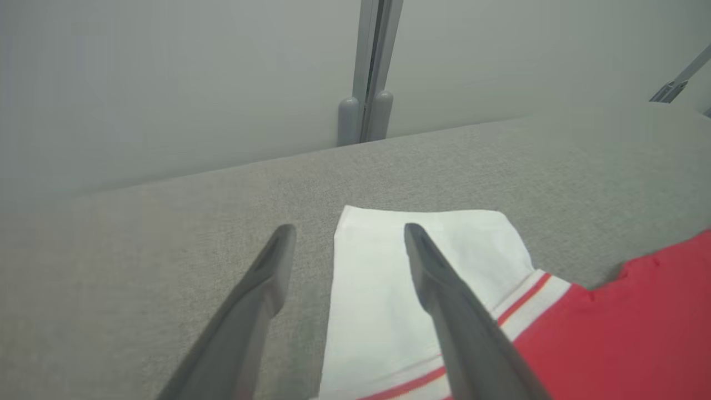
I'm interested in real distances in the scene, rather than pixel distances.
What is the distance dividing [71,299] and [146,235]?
0.046 m

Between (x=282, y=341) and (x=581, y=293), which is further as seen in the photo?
(x=581, y=293)

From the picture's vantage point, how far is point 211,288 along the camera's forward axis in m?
0.144

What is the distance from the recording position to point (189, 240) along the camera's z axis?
16.0cm

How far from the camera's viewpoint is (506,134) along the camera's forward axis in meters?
0.275

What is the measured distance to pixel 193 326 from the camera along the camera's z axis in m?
0.131

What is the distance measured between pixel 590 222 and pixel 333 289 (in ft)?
0.684

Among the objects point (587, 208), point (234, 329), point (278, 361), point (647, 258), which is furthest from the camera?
point (587, 208)

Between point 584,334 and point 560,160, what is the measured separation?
17.2 cm

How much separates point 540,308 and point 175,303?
0.203 meters

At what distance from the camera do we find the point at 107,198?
6.87 inches

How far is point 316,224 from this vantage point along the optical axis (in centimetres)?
17.8

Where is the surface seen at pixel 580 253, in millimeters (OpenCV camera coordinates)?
(159, 27, 190)

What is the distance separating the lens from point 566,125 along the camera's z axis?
0.307 m

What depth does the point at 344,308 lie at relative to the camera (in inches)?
5.86

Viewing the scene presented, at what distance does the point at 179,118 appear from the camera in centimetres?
33.8

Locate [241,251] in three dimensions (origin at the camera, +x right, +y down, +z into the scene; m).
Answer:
(-0.068, 0.022, 0.160)

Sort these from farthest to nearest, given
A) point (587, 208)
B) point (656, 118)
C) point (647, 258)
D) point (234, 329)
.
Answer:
1. point (656, 118)
2. point (587, 208)
3. point (647, 258)
4. point (234, 329)

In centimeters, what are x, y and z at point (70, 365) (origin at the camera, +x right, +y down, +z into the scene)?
(-12.9, 6.8, 11.4)

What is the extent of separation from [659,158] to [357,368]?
1.362 feet

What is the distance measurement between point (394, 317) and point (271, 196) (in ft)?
0.367

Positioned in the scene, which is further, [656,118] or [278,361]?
[656,118]

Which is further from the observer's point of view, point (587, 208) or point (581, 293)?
point (587, 208)
